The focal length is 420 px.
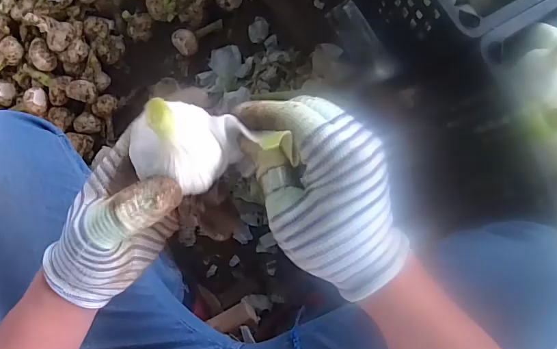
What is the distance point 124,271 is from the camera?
0.850 ft

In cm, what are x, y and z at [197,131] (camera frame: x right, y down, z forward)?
(-4.5, -2.4, 23.2)

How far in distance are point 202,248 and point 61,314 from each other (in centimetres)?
46.8

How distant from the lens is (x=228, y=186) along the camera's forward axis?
0.269m

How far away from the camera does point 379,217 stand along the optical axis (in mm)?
237

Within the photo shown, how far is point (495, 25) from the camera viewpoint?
0.373m

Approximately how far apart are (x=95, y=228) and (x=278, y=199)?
0.342 feet

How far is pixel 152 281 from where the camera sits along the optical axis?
0.446 meters

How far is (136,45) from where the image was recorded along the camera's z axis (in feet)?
2.323

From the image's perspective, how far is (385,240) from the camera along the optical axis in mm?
245

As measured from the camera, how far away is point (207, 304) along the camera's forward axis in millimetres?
627

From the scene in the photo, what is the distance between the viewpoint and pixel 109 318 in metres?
0.383

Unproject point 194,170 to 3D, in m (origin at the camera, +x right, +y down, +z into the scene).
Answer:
(-0.047, -0.002, 0.234)

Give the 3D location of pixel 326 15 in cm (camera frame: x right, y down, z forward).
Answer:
(8.2, -23.8, 60.8)
